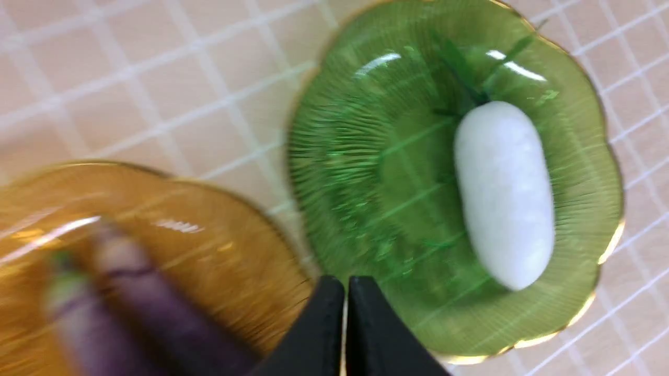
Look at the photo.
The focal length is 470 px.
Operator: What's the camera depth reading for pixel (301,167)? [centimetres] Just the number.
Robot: 29.1
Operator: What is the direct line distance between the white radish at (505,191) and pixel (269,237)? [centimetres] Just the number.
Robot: 14.3
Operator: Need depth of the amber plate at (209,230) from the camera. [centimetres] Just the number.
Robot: 26.4
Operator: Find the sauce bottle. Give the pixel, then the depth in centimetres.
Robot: no sauce bottle visible
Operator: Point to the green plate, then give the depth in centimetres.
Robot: (356,172), 30.2 cm
